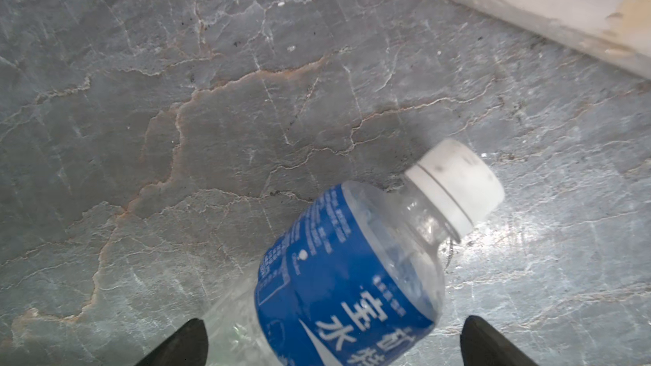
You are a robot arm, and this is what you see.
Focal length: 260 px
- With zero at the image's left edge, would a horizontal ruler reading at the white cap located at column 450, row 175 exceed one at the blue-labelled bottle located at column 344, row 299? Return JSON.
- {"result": "yes"}
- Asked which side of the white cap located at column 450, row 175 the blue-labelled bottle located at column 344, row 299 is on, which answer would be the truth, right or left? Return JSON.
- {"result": "left"}
